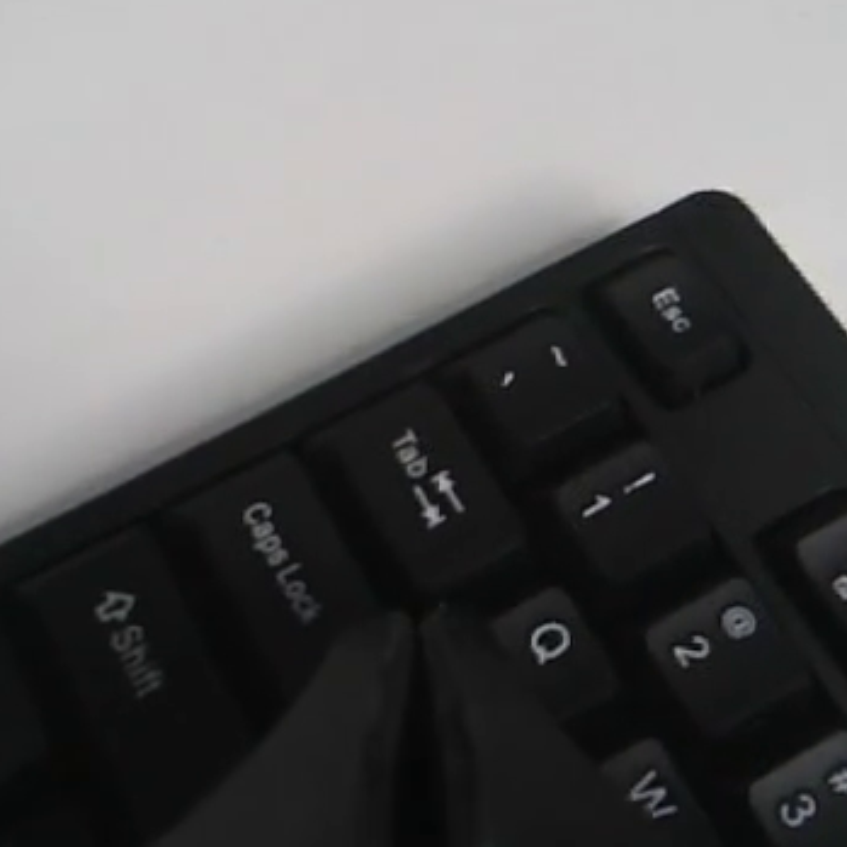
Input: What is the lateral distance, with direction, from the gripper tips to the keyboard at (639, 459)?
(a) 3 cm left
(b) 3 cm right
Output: b
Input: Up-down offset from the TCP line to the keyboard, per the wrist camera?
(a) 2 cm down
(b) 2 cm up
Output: b
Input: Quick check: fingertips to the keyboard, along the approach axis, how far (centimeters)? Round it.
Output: 3 cm
